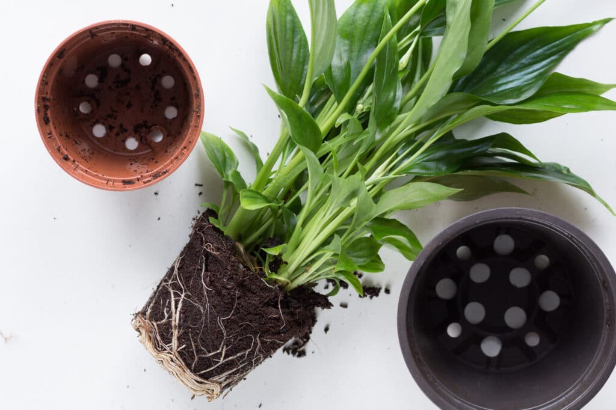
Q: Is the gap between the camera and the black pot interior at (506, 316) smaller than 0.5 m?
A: nope
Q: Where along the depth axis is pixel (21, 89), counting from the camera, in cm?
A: Pixel (21, 89) sits about 60.4 cm away.
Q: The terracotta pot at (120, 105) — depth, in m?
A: It's 0.595 m away.
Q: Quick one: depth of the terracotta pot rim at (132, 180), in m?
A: 0.561 m, roughly.
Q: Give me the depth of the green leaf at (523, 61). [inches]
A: 20.9 in from the camera.
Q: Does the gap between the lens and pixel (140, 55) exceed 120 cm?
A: nope
